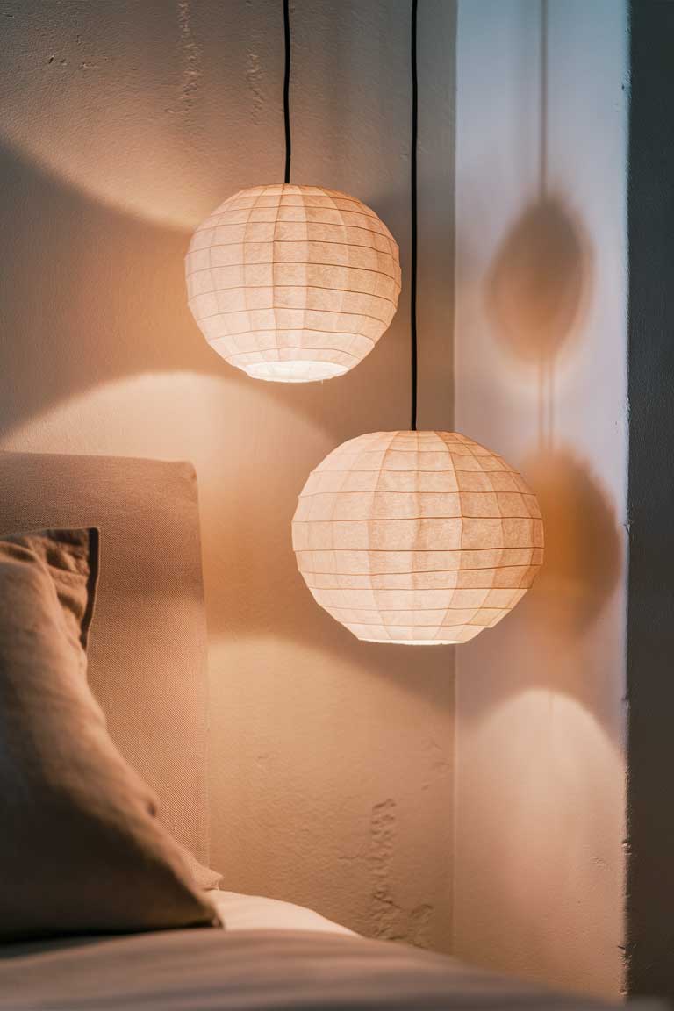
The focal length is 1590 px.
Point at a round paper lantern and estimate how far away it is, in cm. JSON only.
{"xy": [416, 537], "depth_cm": 156.7}
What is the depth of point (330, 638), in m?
1.865
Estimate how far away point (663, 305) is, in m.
1.639
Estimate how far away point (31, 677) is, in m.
1.323
